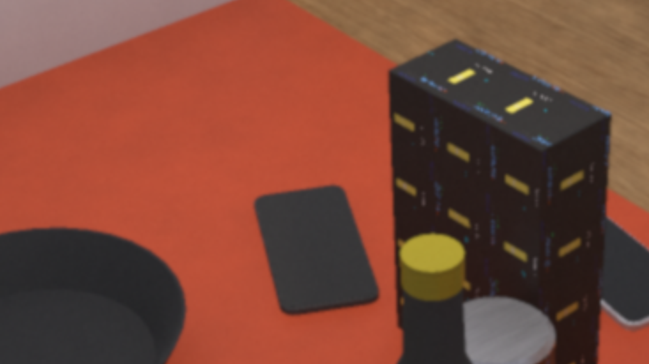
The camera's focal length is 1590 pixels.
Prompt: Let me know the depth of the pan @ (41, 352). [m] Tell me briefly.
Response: 1.18 meters from the camera.

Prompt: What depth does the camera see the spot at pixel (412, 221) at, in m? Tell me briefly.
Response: Looks like 1.12 meters.

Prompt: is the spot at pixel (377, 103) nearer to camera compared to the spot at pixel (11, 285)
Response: no

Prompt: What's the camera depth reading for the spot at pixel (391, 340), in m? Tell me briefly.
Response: The camera is 1.18 meters from the spot at pixel (391, 340).

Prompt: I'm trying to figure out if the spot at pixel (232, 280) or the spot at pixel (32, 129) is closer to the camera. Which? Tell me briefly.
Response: That would be the spot at pixel (232, 280).

